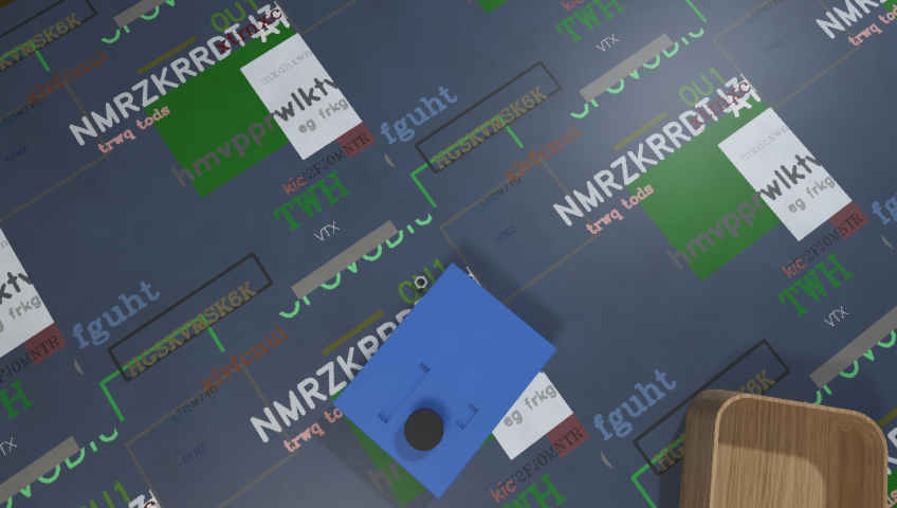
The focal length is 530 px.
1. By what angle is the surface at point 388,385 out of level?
0 degrees
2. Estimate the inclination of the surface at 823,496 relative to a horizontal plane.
0 degrees
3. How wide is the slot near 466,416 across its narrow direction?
0.3 inches
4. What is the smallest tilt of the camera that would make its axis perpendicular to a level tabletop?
10 degrees
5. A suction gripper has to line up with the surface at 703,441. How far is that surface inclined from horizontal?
90 degrees
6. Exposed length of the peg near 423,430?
0.4 inches
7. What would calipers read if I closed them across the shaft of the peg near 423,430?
1.1 inches
